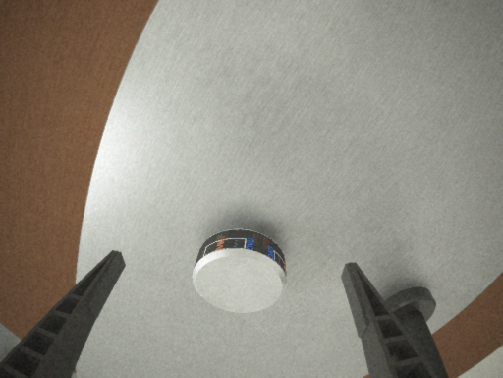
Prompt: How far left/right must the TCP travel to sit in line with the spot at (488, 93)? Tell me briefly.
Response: For the spot at (488, 93): 22.0 centimeters right.

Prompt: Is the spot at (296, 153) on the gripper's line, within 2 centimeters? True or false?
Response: False.

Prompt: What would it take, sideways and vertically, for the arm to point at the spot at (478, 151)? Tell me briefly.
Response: 22.3 centimeters right and 2.4 centimeters up, roughly.

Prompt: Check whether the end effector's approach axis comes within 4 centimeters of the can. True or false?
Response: False.

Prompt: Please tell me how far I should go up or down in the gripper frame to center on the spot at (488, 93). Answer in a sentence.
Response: Move 8.1 centimeters up.

